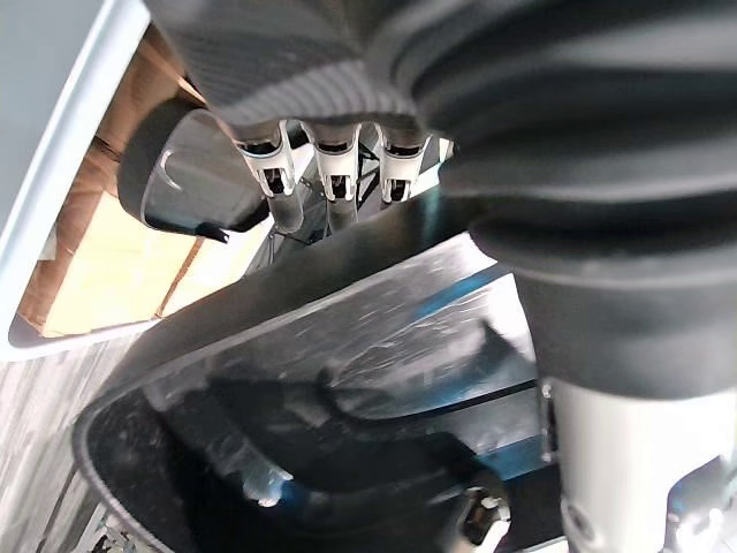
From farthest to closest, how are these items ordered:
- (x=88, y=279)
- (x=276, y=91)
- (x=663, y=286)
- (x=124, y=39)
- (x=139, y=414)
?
1. (x=88, y=279)
2. (x=124, y=39)
3. (x=139, y=414)
4. (x=276, y=91)
5. (x=663, y=286)

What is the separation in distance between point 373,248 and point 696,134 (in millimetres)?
62

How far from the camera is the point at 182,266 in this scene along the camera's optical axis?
566 millimetres

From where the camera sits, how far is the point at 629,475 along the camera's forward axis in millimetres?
63

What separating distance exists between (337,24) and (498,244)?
1.91 inches

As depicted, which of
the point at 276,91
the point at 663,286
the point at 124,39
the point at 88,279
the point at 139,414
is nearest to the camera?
the point at 663,286

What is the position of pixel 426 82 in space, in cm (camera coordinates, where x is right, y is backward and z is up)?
(0.9, -6.4, 3.8)

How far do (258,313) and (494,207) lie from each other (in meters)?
0.060

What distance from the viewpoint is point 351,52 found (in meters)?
0.070

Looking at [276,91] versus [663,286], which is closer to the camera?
[663,286]

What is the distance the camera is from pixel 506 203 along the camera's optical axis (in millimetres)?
60

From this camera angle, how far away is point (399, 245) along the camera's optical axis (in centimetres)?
8.8

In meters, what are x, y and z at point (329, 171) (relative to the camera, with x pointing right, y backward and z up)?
(-0.022, -0.155, 0.052)

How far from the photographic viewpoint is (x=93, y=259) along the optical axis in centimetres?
40.6

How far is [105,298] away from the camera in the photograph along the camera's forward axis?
1.514ft

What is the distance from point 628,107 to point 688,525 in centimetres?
9.4

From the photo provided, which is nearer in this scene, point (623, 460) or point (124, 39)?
point (623, 460)

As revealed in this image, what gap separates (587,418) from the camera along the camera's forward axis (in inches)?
2.51

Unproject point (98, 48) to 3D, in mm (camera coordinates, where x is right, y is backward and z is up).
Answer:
(-241, -296, 206)

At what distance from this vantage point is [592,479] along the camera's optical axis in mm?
68

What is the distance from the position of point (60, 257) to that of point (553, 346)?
49.2 cm

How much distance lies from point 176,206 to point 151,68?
0.456 feet

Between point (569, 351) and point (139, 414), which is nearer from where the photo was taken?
point (569, 351)
